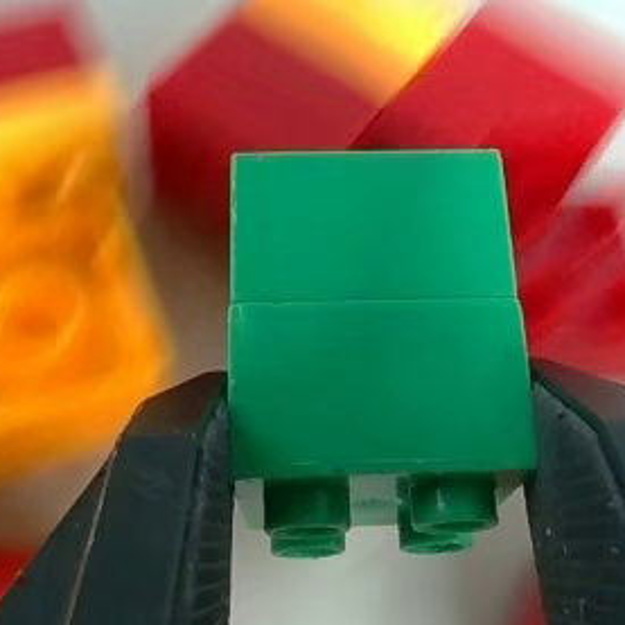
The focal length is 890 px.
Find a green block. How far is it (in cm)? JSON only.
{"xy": [373, 337], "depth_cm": 9.3}
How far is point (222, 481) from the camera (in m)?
0.08
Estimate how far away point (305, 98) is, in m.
0.14
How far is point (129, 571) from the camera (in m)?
0.06
